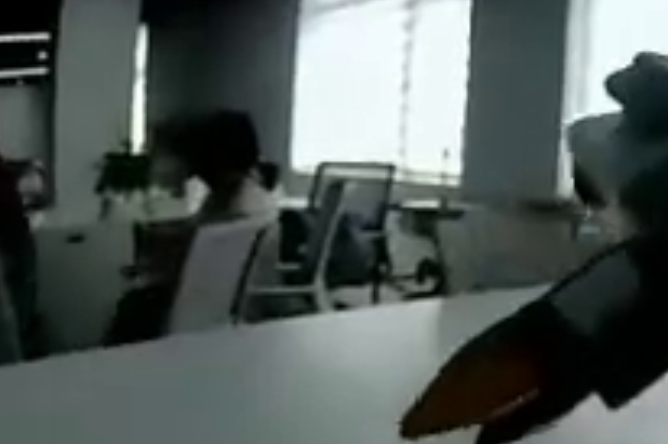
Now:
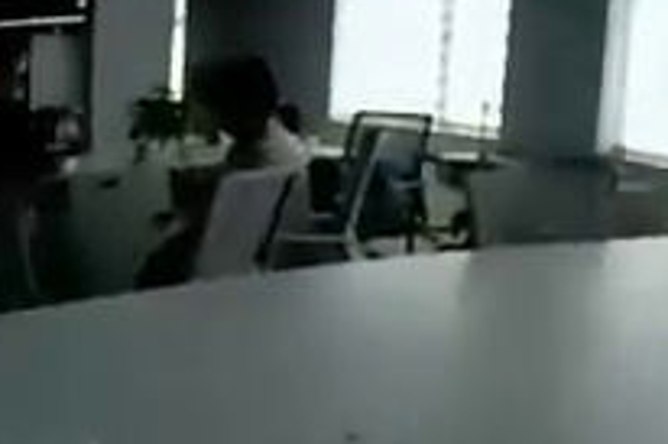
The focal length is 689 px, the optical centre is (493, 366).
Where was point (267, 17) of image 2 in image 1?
[227, 69]
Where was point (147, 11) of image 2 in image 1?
[108, 63]
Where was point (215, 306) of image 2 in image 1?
[210, 357]
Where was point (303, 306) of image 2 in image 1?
[296, 356]
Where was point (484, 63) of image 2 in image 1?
[444, 110]
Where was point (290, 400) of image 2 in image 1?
out of view
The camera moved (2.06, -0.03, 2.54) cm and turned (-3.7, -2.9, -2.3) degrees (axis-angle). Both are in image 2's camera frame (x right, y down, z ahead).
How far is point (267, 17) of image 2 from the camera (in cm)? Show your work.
Match in image 1: (227, 69)
Lens distortion: too large to triangulate
Estimated depth ~ 458.8 cm
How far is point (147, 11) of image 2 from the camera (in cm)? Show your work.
Match in image 1: (108, 63)
Lens distortion: too large to triangulate
Estimated depth ~ 420.0 cm
